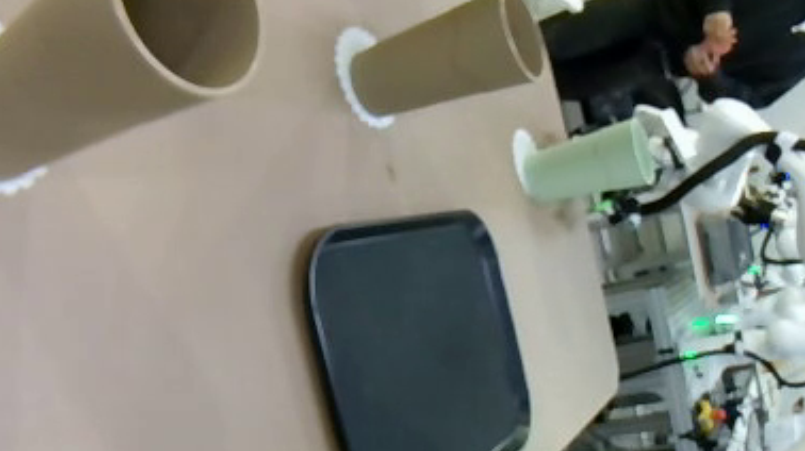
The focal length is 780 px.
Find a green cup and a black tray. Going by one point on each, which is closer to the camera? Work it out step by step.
Green cup: pixel (612, 158), depth ≈ 98.1 cm
Black tray: pixel (416, 349), depth ≈ 68.8 cm
Depths: 68.8 < 98.1
Closer: black tray
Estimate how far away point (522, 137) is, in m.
1.031
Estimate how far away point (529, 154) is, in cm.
104.2
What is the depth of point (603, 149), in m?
0.982
